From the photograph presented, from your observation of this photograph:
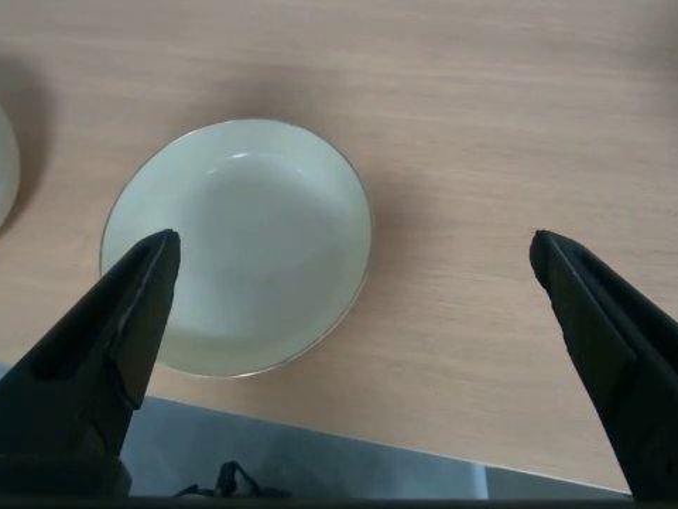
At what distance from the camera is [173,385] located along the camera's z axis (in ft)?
0.713

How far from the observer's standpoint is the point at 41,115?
28.1 cm

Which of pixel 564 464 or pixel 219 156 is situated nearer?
pixel 564 464

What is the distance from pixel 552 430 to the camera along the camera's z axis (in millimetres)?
198

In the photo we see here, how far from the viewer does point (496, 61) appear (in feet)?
0.922

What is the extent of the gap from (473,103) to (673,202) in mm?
113

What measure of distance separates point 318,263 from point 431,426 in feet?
0.297

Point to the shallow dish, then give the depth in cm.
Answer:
[233,248], 23.6 cm

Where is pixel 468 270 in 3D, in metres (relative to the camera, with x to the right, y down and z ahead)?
(0.062, 0.008, 0.226)

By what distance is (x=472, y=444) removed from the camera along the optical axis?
19.8 centimetres

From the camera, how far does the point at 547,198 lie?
24.1 cm

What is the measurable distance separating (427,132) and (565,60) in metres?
0.100

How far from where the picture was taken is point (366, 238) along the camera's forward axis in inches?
9.15

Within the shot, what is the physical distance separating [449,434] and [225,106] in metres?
0.217

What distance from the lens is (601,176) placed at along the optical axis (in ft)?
0.803

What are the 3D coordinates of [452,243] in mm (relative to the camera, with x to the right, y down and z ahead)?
(56, -5, 233)

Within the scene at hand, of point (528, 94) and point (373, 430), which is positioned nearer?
point (373, 430)
